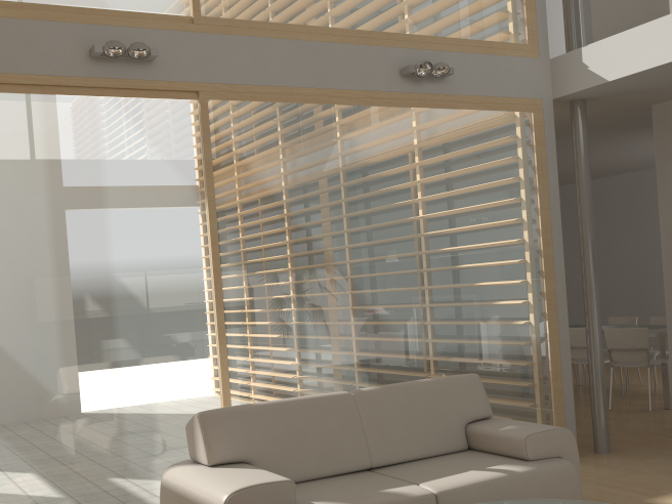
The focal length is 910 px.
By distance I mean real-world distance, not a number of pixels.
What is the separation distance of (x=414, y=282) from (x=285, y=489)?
2.39 meters

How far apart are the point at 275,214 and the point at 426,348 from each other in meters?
1.41

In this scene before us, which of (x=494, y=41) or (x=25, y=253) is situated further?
(x=494, y=41)

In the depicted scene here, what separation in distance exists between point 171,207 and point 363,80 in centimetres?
158

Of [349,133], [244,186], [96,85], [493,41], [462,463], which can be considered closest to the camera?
[462,463]

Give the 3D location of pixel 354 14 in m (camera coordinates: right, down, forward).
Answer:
(0.13, -1.56, 6.06)

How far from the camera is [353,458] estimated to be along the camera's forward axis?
15.7 feet

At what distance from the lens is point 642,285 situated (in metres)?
12.5

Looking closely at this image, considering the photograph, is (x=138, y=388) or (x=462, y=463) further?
(x=138, y=388)

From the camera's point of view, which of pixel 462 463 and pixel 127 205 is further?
pixel 127 205

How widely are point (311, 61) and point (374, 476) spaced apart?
2701 millimetres

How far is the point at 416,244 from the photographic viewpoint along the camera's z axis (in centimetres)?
617

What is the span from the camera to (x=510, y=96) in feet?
21.8

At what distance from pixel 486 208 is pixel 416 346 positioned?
1144mm

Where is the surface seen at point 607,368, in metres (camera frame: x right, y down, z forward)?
(3.81, 1.63, 12.54)

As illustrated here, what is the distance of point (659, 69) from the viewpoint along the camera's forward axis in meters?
6.03

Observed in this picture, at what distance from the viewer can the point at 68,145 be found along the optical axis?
16.9 feet

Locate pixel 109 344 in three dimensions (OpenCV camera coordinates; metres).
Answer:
(-1.29, 0.53, 5.18)

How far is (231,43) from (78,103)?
3.33 feet

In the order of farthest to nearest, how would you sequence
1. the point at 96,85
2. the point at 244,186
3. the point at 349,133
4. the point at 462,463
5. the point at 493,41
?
the point at 493,41 > the point at 349,133 > the point at 244,186 > the point at 96,85 > the point at 462,463

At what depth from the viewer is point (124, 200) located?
528 cm

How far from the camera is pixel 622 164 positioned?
11.5 m

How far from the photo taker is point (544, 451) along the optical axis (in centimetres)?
476
